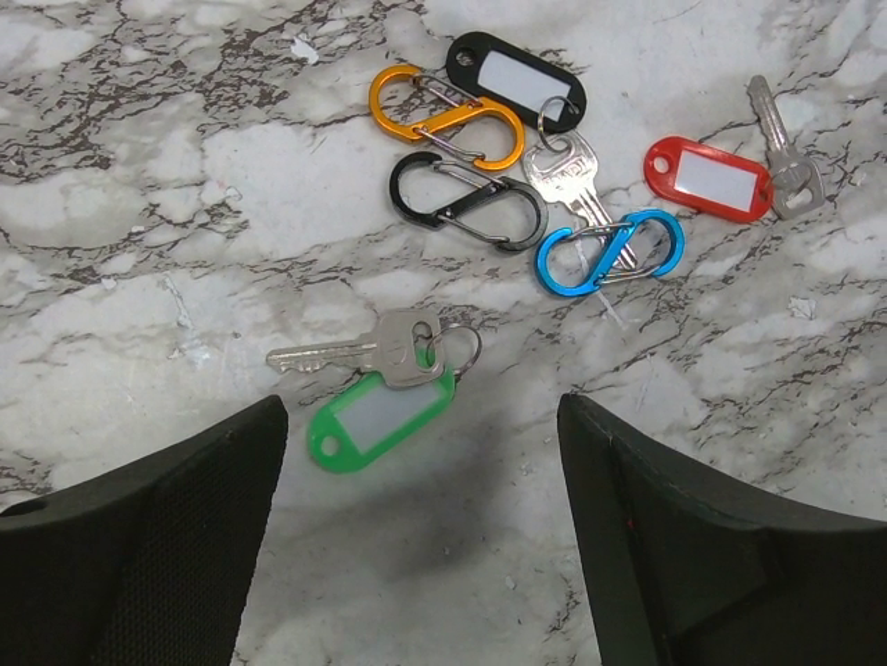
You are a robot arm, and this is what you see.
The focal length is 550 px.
Prompt: Measure the straight-line distance from the silver key at (383, 350) to the red-tagged key at (700, 176). Give it in inches. Roughly is fine. Digits only.
Response: 5

Prompt: what's the real distance the orange clip hook at (478, 107) to the black clip hook at (501, 186)
Give it in inches. Roughly is fine. Digits only.
Response: 1

Prompt: Along the viewing direction, how far away is the black clip hook at (501, 186) (inches)? Roughly is fine. Digits only.
Response: 7

Prompt: 2 inches wide hole, the red-tagged key at (700, 176) pass or not
True or false?
Response: true

